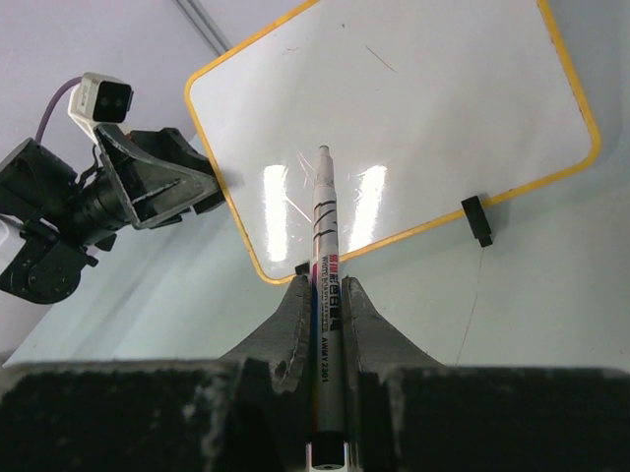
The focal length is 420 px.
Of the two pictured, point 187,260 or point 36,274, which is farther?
point 187,260

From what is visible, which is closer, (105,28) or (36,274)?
(36,274)

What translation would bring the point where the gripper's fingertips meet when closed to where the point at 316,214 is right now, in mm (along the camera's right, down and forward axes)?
(-5, -25, 2)

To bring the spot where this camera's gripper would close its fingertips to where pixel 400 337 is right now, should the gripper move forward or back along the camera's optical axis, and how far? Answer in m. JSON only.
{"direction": "back", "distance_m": 0.059}

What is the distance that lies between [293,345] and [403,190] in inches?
11.20

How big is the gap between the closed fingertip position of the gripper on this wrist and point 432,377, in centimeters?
11.6

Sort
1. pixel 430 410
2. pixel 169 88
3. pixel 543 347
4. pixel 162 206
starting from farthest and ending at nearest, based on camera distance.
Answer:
pixel 169 88
pixel 162 206
pixel 543 347
pixel 430 410

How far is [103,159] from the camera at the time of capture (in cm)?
38.2

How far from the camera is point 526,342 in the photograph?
257 mm

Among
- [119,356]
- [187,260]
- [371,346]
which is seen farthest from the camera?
[187,260]

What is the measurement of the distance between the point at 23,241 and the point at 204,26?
2.220 feet

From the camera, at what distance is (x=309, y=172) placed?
0.376 metres

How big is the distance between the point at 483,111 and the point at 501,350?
171mm

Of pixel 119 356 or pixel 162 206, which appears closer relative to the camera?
pixel 162 206

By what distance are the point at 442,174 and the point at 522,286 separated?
10.6 cm

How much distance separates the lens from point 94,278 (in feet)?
2.257

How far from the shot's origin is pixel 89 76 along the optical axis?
40.8 centimetres

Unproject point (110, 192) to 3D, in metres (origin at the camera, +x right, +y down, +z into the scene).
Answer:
(-0.188, -0.040, 0.397)

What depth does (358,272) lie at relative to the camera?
1.226 feet

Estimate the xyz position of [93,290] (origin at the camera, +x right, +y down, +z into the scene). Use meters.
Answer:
(-0.344, 0.085, 0.666)

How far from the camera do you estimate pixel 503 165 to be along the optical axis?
30.8 cm

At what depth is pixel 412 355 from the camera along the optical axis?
0.079m

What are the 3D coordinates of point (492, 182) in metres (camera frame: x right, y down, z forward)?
(0.135, -0.041, 0.315)

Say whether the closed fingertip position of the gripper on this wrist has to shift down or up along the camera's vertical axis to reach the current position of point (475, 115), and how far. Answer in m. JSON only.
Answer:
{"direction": "up", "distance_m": 0.108}

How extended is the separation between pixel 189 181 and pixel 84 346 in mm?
334

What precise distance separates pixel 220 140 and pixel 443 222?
0.701ft

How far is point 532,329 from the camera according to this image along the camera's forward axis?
0.852 ft
